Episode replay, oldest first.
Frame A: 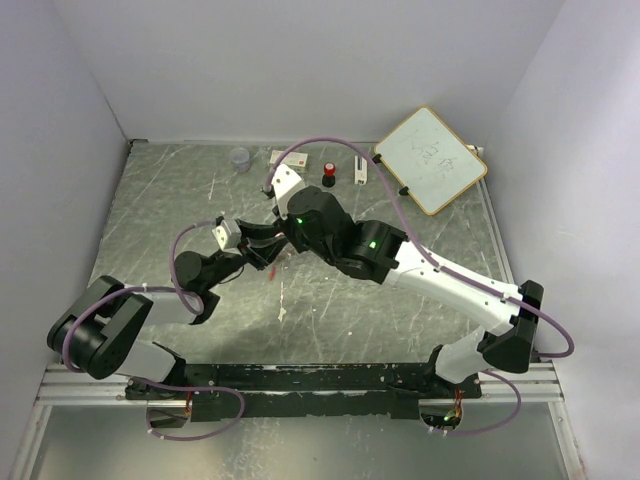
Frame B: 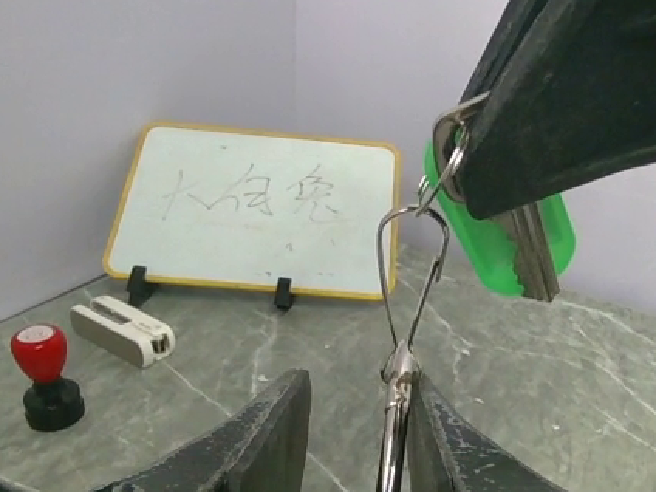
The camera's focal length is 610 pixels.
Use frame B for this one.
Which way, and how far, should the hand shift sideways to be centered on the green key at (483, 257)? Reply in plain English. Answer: Seen from the wrist camera, the green key at (483, 257) is offset from the fingertips by 0.8 in to the right.
